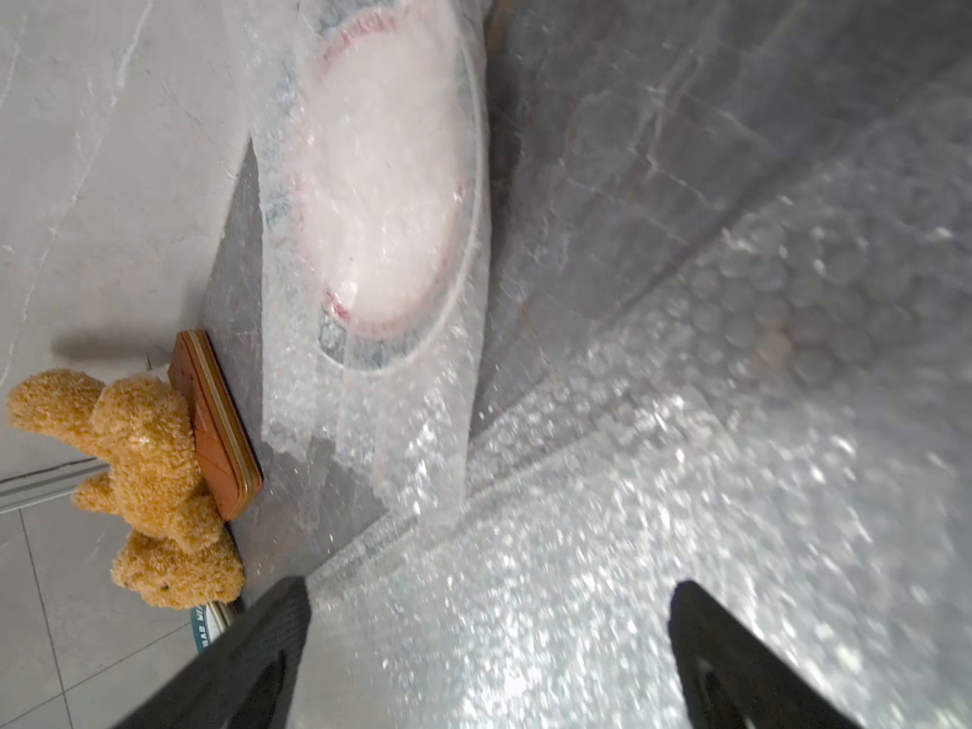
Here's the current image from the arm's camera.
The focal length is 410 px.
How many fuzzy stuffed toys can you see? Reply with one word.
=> One
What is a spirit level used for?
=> Checking if a surface is level
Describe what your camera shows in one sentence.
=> Clear bubble wrap fills much of the view, with a pale oval shape under a strip of clear plastic, and a golden-brown plush toy beside a flat brown object on the left.
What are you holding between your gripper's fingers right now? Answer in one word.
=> Nothing
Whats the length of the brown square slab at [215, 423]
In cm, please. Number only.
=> 19.5
